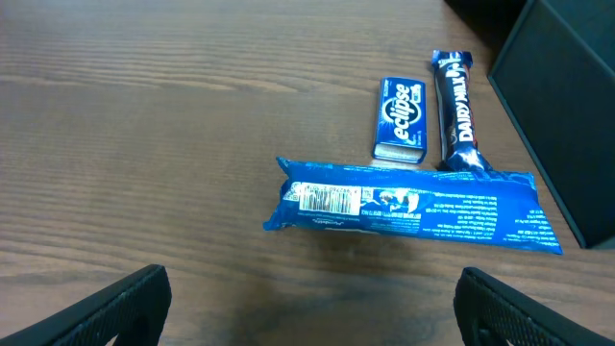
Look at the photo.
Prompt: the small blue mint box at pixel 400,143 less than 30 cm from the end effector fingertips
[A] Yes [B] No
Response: A

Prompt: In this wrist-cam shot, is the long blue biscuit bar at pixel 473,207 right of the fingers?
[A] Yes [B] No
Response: A

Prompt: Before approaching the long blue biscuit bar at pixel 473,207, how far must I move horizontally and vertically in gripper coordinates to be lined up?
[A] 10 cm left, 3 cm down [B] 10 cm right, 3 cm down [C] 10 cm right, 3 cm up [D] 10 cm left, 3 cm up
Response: B

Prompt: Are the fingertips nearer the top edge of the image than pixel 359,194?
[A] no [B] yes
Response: A

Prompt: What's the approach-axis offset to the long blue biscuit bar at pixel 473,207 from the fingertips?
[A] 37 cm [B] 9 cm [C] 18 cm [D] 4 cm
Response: B

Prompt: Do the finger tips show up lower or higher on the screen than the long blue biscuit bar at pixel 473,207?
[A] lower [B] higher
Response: A

